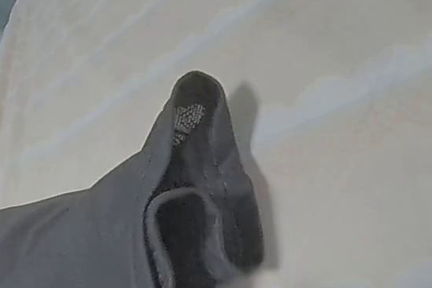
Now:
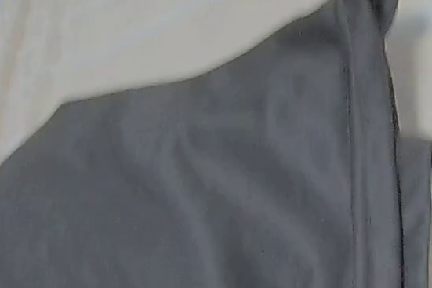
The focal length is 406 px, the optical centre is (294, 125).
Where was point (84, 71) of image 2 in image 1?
[40, 166]
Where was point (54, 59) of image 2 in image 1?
[20, 149]
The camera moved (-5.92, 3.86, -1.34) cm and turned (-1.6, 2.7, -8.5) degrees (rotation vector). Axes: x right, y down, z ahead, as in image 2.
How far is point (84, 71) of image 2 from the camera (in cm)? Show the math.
Match in image 1: (40, 166)
Lens distortion: too large to triangulate
Estimated depth ≈ 32.3 cm
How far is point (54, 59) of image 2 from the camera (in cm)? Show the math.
Match in image 1: (20, 149)
Lens distortion: too large to triangulate
Estimated depth ≈ 37.7 cm
